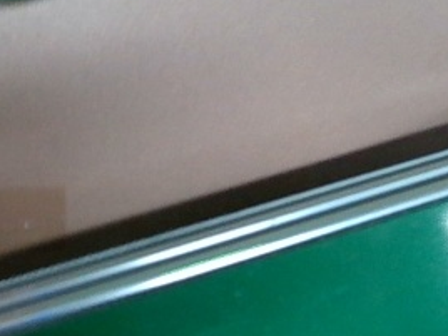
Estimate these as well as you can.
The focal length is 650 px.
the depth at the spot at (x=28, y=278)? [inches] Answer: 6.7 in.
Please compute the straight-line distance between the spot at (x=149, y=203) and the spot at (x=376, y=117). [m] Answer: 0.090 m.
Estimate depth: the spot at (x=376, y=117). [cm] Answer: 25.0 cm.
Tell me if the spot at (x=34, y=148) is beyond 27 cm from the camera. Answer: No.
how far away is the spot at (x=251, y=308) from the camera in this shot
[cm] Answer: 16.9 cm.
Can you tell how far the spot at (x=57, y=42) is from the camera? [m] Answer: 0.203 m.
